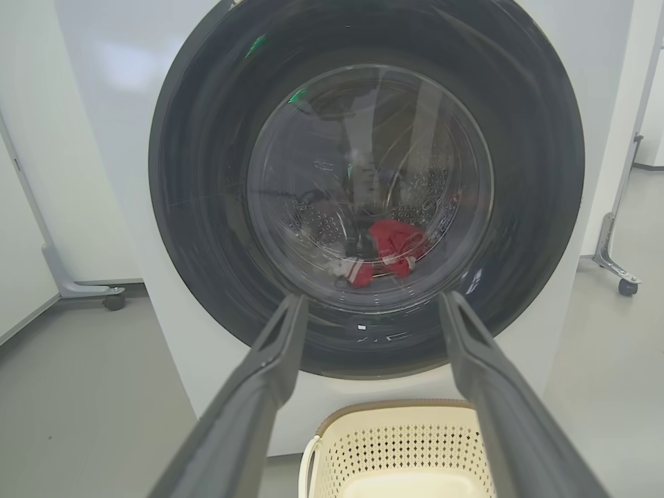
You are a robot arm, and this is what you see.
Please tell me the depth of the basket located at (x=402, y=443) as seen from the camera. In millimetres, please. -> roughly 500 millimeters
Find the depth of the point at (x=630, y=286). In millimetres, please. -> roughly 918 millimeters
Tell me the distance from the viewpoint to the door located at (x=201, y=207). In millimetres, please. -> roughly 363 millimeters
Need to know if the clothes located at (x=395, y=242) is further from the camera than the point at (x=578, y=413). -> no
Is the camera closer to the point at (x=465, y=140) than to the point at (x=93, y=467)? -> yes
What's the camera depth reading for the point at (x=200, y=234) (millimetres)? -> roughly 368 millimeters
The point at (x=19, y=344) and the point at (x=642, y=460): which is further from the camera? -> the point at (x=19, y=344)
